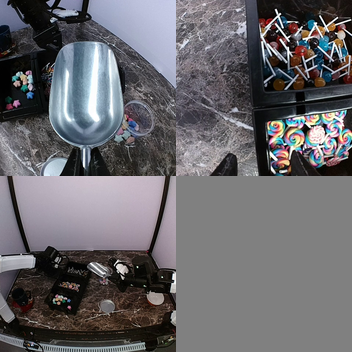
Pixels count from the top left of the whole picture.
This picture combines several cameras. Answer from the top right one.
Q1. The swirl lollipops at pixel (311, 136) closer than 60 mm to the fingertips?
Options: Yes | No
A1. No

